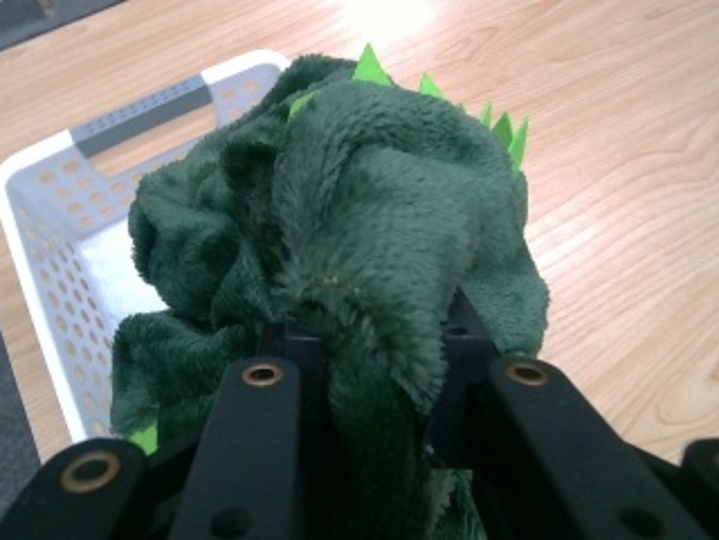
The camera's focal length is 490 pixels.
distance camera the dark green plush toy near (347, 226)
Report lengths in centimeters. Leave out the unit. Answer: 8.0
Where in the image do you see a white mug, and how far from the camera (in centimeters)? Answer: Can't see any white mug.
How long would a straight line from the spot at pixel (174, 244) to the spot at pixel (556, 140) be, in centimeters? Leave out the unit. Answer: 30.0
